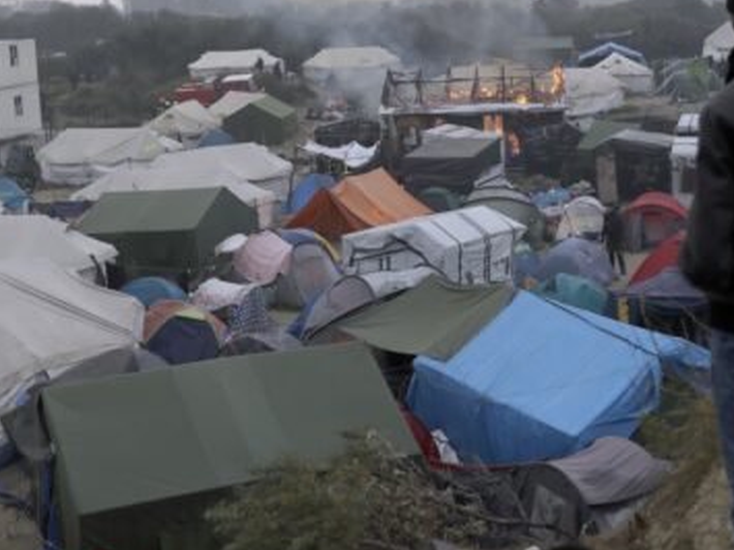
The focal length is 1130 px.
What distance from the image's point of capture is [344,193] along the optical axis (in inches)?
845

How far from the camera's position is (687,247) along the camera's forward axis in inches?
103

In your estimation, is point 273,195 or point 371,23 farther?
point 371,23

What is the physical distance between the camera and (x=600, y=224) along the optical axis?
21461 mm

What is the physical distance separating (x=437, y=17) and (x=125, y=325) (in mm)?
67503

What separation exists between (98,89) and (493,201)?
3825cm

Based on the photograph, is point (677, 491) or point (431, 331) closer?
point (677, 491)

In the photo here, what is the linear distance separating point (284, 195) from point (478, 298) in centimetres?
1629

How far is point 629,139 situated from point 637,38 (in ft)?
166

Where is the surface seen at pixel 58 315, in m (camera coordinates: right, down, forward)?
(-3.57, 0.47, 12.94)

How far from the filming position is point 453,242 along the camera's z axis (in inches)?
677

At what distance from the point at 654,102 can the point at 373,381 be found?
4227 cm

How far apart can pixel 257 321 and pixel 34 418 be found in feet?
22.4

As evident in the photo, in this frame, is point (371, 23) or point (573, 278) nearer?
point (573, 278)

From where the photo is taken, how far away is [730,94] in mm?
2606

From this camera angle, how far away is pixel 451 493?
5.12 meters

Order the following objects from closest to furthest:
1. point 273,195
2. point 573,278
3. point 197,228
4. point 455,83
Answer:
point 573,278 → point 197,228 → point 273,195 → point 455,83

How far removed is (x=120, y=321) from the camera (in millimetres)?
13610

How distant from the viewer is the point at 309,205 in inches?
855

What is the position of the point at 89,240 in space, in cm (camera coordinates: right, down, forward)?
(-450, -55, 1808)

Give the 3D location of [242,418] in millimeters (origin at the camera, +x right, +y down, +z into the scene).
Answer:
(-978, 1130, 8871)

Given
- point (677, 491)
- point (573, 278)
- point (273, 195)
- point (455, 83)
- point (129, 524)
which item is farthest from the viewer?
point (455, 83)

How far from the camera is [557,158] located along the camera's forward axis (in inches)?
1227
